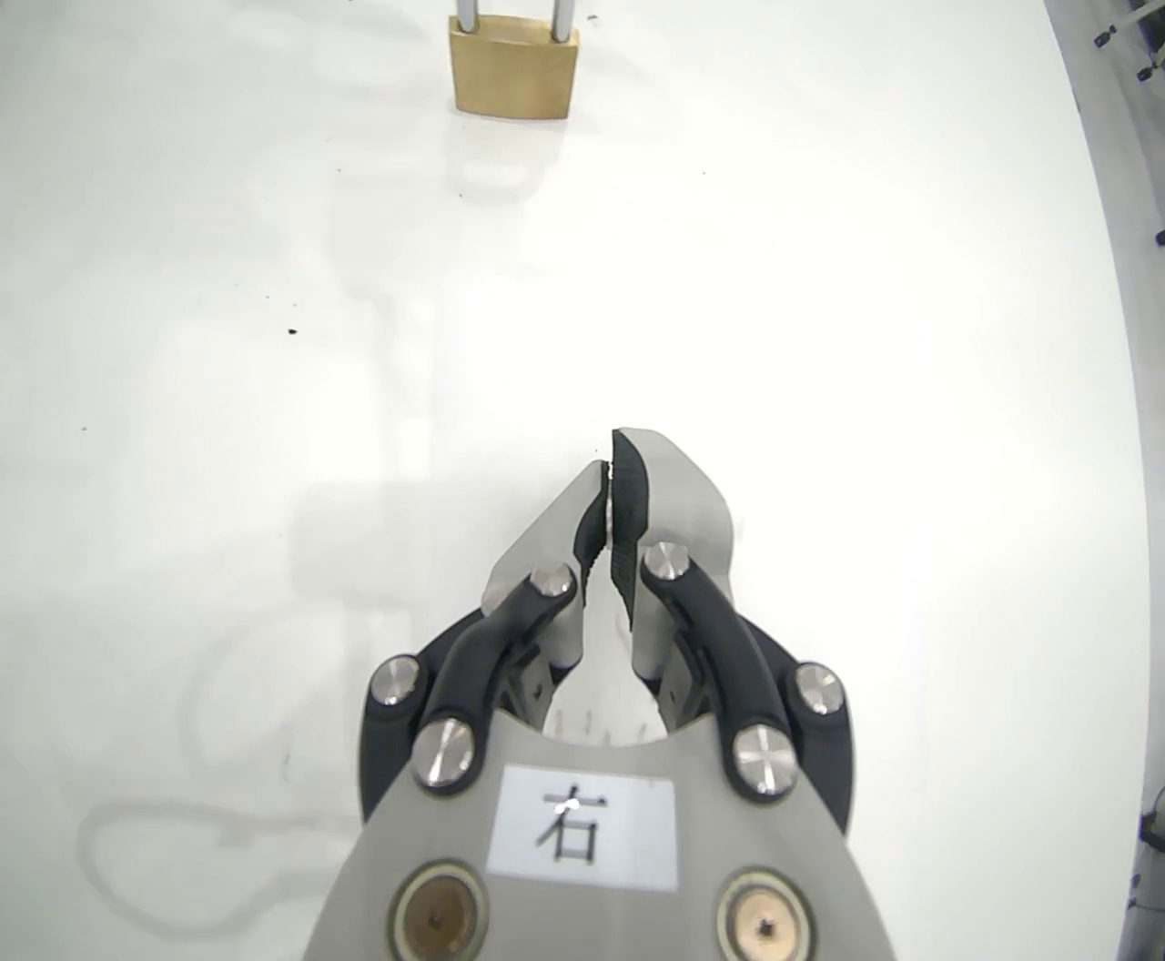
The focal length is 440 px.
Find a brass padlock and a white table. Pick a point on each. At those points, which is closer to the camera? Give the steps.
Brass padlock: pixel (512, 77), depth ≈ 15.3 cm
White table: pixel (863, 271), depth ≈ 19.5 cm
Depths: 15.3 < 19.5
Closer to the camera: brass padlock
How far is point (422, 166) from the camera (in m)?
0.160
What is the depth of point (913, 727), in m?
0.173
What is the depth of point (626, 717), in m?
0.148
